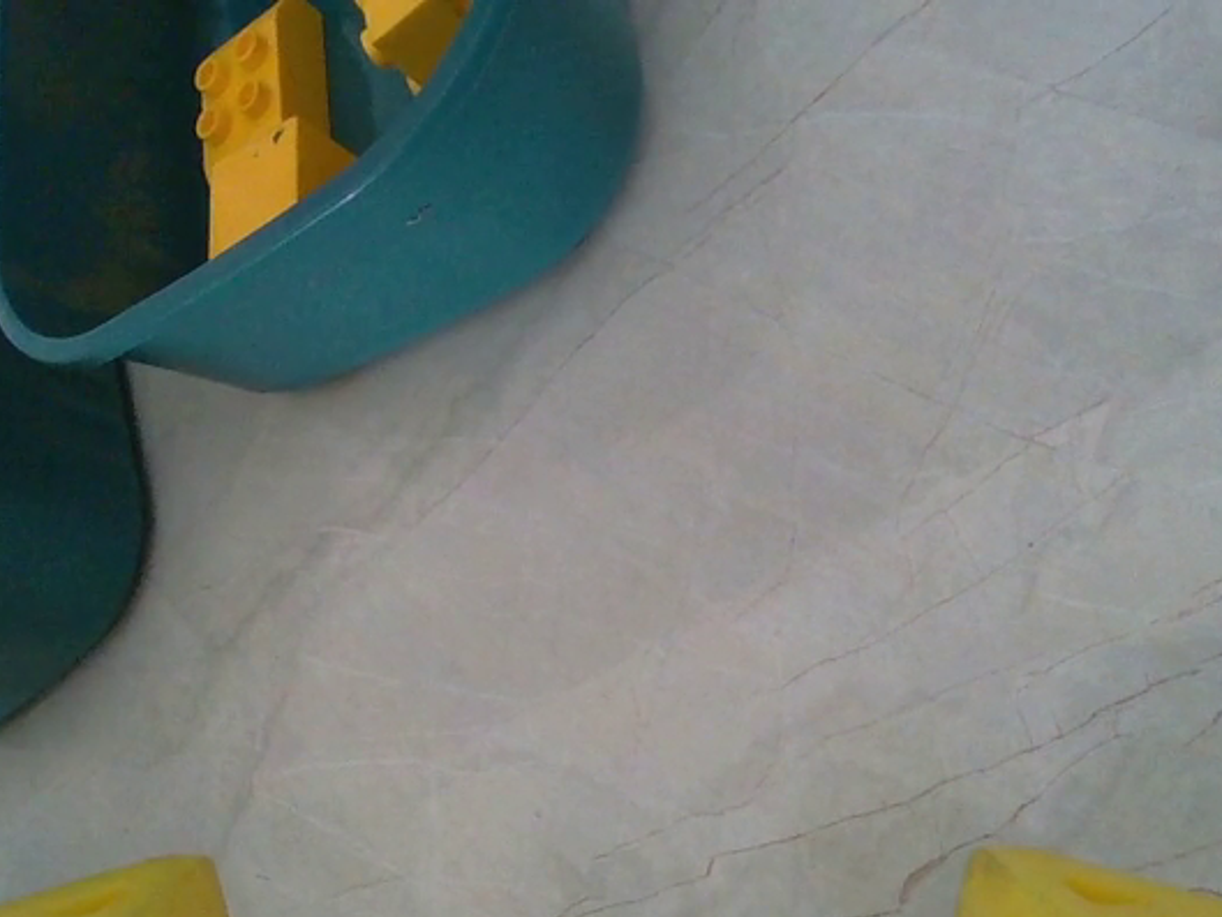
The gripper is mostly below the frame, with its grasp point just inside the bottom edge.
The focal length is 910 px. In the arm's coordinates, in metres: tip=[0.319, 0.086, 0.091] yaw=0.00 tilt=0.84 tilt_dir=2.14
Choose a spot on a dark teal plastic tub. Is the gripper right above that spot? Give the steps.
Dark teal plastic tub: pixel (423, 209)
Where the gripper would land: (822, 837)
Error right in the image ≈ -0.050 m
Error up in the image ≈ 0.112 m
Image right, in the arm's axes = (cos(yaw), sin(yaw)) = (cos(0.00), sin(0.00)) = (1.000, 0.000)
Image up, in the arm's axes = (-sin(yaw), cos(yaw)) = (0.000, 1.000)
Move = error right × image right + error up × image up = -0.050 × (1.000, 0.000) + 0.112 × (0.000, 1.000) = (-0.050, 0.112) m
Target = tip + move = (0.319, 0.086) + (-0.050, 0.112) = (0.269, 0.198) m
Distance to move = √((-0.050)² + 0.112²) = 0.123 m
Lined up (within 0.02 m)? 0.123 ≥ 0.02, so no
